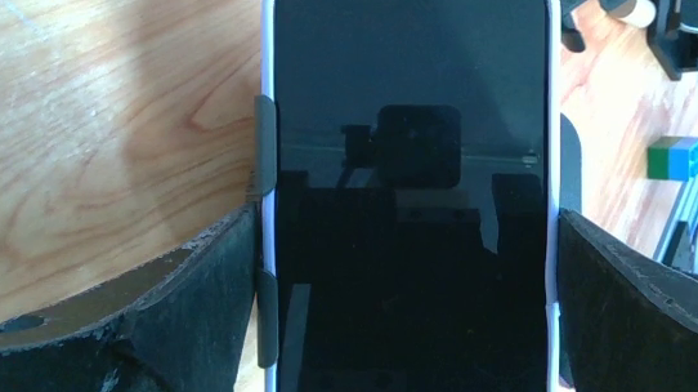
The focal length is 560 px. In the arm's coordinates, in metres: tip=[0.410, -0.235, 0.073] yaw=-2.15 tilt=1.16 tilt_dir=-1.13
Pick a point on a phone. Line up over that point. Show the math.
Phone: pixel (410, 205)
Where the gripper would land: (409, 217)
Error right in the picture ≈ -0.005 m
Error up in the picture ≈ 0.004 m
Picture right, in the arm's axes = (cos(yaw), sin(yaw)) = (cos(-2.15), sin(-2.15)) = (-0.547, -0.837)
Picture up, in the arm's axes = (-sin(yaw), cos(yaw)) = (0.837, -0.547)
Move = error right × picture right + error up × picture up = -0.005 × (-0.547, -0.837) + 0.004 × (0.837, -0.547) = (0.006, 0.002) m
Target = tip + move = (0.410, -0.235) + (0.006, 0.002) = (0.416, -0.233) m
Length of the move = √(0.006² + 0.002²) = 0.006 m
Lined up already (within 0.02 m)? 0.006 < 0.02, so yes
